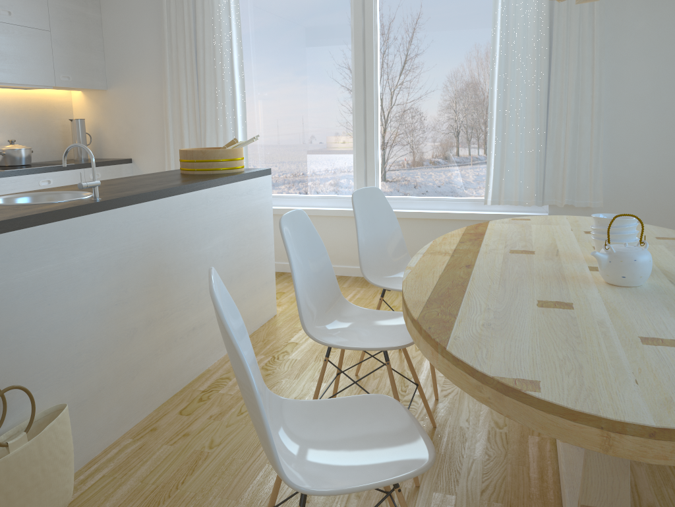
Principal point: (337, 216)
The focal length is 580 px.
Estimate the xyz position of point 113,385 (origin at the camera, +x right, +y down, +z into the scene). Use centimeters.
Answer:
(-88, 66, 228)

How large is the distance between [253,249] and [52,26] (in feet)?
8.59

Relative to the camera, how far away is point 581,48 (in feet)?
12.8

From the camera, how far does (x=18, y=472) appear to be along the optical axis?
1677 millimetres

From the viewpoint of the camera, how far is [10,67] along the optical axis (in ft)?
13.7

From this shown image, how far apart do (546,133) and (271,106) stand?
2155 mm

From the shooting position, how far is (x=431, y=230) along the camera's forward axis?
4.46 m

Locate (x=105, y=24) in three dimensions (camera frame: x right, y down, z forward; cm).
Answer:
(-200, -165, 503)

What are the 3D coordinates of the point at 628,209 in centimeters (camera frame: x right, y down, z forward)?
(200, -5, 402)

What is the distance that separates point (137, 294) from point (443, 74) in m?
2.86

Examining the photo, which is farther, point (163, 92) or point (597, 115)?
point (163, 92)

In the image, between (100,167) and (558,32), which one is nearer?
(558,32)

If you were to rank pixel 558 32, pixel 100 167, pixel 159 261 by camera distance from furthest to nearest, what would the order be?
pixel 100 167, pixel 558 32, pixel 159 261

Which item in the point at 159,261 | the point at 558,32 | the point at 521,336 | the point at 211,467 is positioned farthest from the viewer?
the point at 558,32

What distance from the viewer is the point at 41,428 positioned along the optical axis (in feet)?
6.22

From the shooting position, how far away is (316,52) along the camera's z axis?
15.1 feet

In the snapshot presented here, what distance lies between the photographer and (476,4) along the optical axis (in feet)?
13.8

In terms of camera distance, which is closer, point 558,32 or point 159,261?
point 159,261

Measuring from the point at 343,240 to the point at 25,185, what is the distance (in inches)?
92.4

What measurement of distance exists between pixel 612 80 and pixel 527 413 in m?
3.46

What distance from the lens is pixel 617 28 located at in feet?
12.7

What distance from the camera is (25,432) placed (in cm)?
171

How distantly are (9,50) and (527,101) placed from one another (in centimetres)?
367
